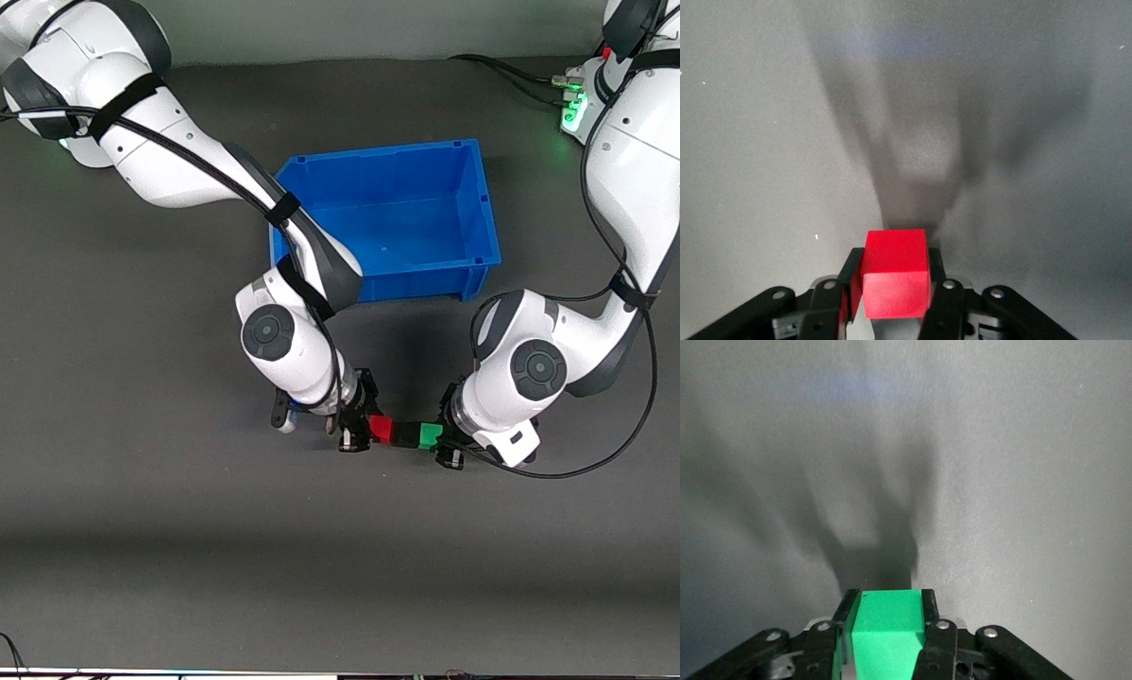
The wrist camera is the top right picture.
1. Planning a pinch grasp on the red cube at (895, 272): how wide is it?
It's about 3.4 cm across.
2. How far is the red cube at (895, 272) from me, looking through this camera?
Approximately 13.7 cm.
